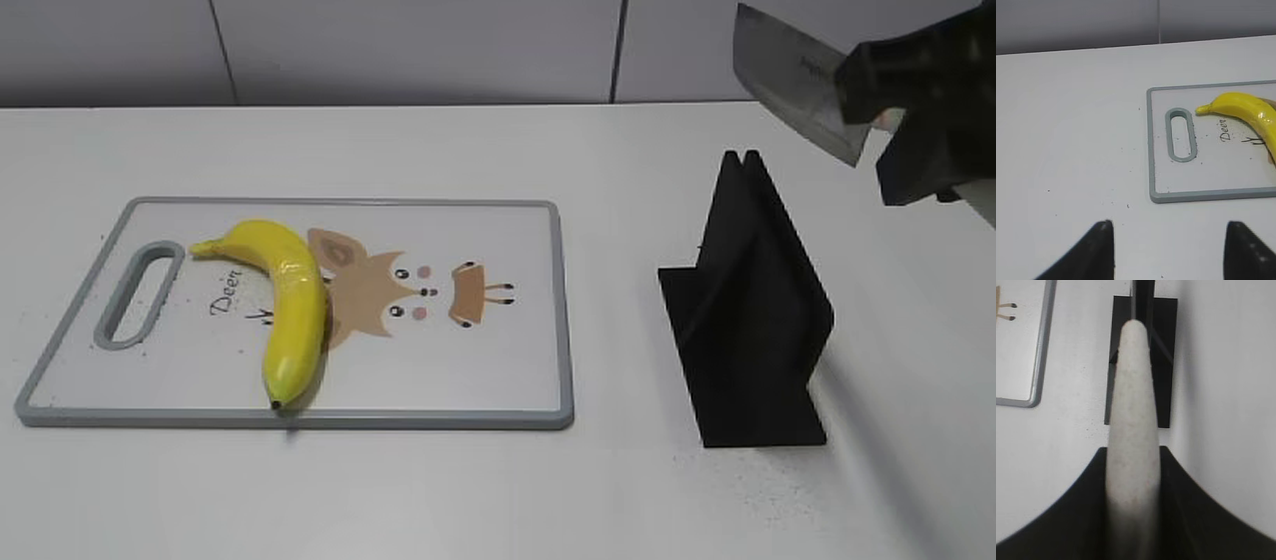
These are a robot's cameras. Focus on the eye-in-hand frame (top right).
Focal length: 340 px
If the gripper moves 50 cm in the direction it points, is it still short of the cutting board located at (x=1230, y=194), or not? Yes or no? No.
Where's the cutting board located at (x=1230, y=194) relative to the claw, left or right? Right.
